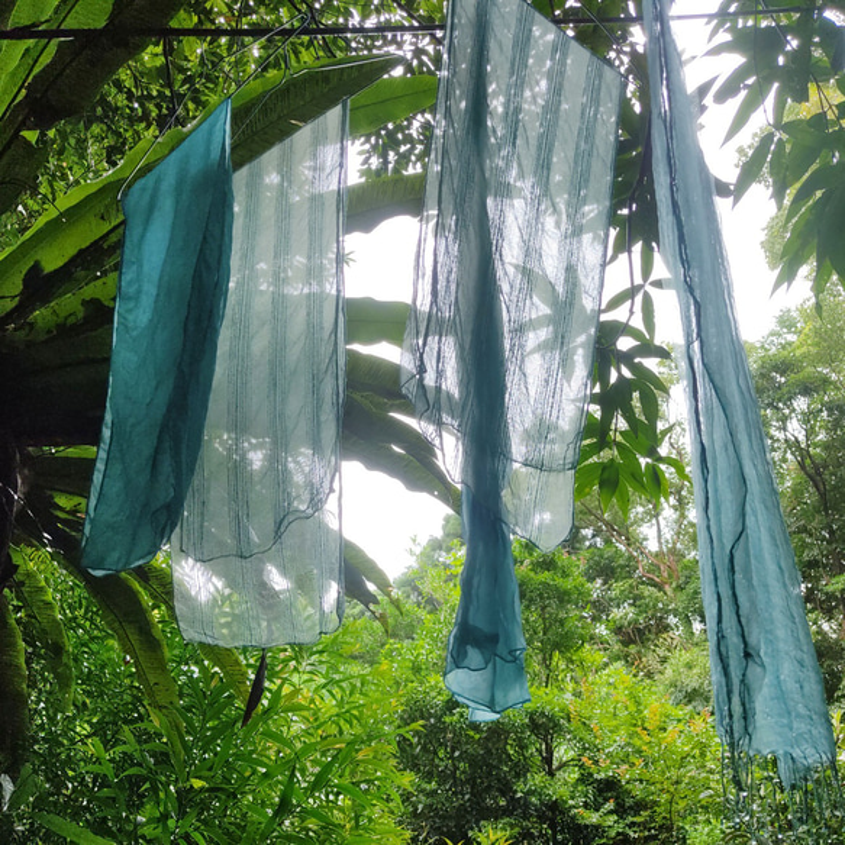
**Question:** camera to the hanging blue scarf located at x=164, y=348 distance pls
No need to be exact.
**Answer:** 5 ft

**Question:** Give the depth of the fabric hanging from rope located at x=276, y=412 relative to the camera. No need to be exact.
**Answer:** 6 ft

